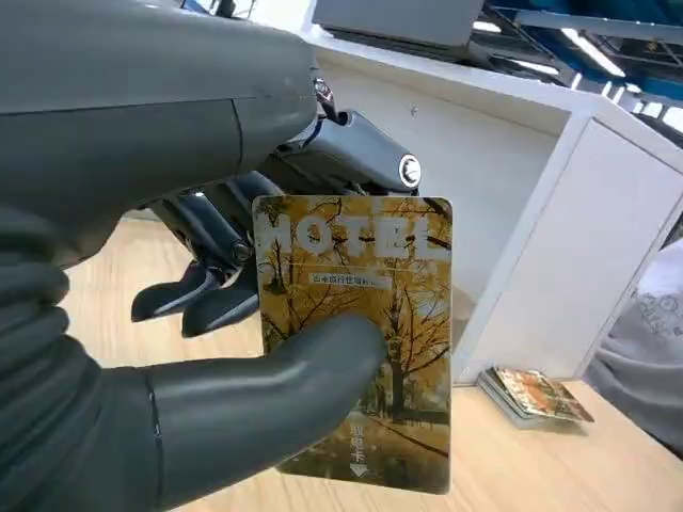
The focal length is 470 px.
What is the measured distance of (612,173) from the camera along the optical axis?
1.080 feet

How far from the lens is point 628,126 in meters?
0.311

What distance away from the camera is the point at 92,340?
0.272m

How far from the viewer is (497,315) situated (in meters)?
0.350

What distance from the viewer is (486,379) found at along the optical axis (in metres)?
0.370

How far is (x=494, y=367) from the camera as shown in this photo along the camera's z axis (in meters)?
0.377

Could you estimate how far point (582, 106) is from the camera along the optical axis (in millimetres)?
299

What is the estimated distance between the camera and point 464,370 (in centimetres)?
36.3

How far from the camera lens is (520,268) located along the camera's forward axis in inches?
13.21
